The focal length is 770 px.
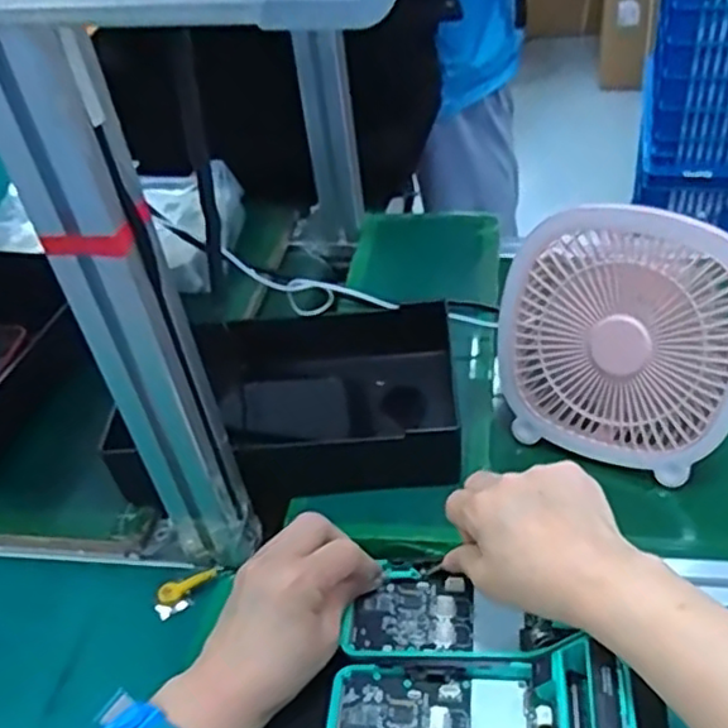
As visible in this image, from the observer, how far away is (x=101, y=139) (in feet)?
1.264

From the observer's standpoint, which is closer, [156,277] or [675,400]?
[156,277]

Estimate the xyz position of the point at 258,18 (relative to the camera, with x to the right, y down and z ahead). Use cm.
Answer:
(-3.3, -11.3, 29.4)

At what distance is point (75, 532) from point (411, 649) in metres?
0.280

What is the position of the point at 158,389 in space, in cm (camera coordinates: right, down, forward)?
(-11.5, 1.9, 45.7)

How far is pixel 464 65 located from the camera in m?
1.162

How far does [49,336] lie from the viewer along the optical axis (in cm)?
68.4

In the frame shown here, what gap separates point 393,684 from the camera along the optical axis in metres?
0.435

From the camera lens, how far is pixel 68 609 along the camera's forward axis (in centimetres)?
53.5

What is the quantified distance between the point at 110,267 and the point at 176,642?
0.259 m

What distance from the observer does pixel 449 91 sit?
1194 mm

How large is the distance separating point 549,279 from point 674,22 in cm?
120.5

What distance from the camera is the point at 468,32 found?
1.138m

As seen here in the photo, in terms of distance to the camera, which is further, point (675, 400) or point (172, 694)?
point (675, 400)

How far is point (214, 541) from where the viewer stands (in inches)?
20.54

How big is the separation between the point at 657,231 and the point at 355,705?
36.8cm

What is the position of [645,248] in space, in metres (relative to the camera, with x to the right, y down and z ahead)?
(0.194, -0.075, 0.532)

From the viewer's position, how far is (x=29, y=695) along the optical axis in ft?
1.593

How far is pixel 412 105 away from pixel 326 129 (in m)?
0.155

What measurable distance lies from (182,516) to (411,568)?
0.522 ft
